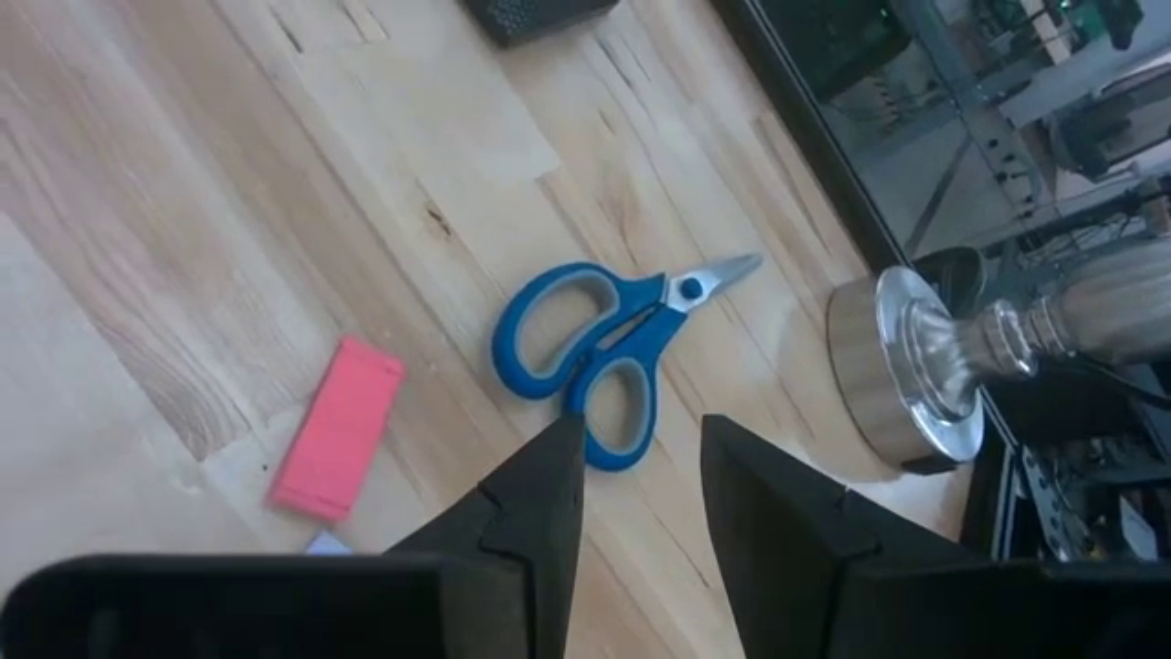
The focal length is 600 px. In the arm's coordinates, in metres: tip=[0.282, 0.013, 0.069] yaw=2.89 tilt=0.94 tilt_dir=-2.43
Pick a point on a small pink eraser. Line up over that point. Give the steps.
Small pink eraser: pixel (332, 454)
Spot straight below the gripper: (432, 481)
Error right in the picture ≈ -0.031 m
Error up in the picture ≈ 0.004 m
Picture right, in the arm's axes = (cos(yaw), sin(yaw)) = (cos(2.89), sin(2.89)) = (-0.969, 0.249)
Picture up, in the arm's axes = (-sin(yaw), cos(yaw)) = (-0.249, -0.969)
Move = error right * picture right + error up * picture up = -0.031 * (-0.969, 0.249) + 0.004 * (-0.249, -0.969) = (0.029, -0.012) m
Target = tip + move = (0.282, 0.013) + (0.029, -0.012) = (0.311, 0.001) m
Length of the move = sqrt(0.029^2 + (-0.012)^2) = 0.031 m
Lined up already (within 0.02 m)? 0.031 >= 0.02, so no
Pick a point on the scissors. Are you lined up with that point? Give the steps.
Scissors: pixel (655, 299)
Spot straight below the gripper: (432, 481)
Error right in the picture ≈ 0.090 m
Error up in the picture ≈ 0.083 m
Picture right, in the arm's axes = (cos(yaw), sin(yaw)) = (cos(2.89), sin(2.89)) = (-0.969, 0.249)
Picture up, in the arm's axes = (-sin(yaw), cos(yaw)) = (-0.249, -0.969)
Move = error right * picture right + error up * picture up = 0.090 * (-0.969, 0.249) + 0.083 * (-0.249, -0.969) = (-0.108, -0.058) m
Target = tip + move = (0.282, 0.013) + (-0.108, -0.058) = (0.174, -0.045) m
Length of the move = sqrt((-0.108)^2 + (-0.058)^2) = 0.123 m
Lined up (within 0.02 m)? 0.123 >= 0.02, so no
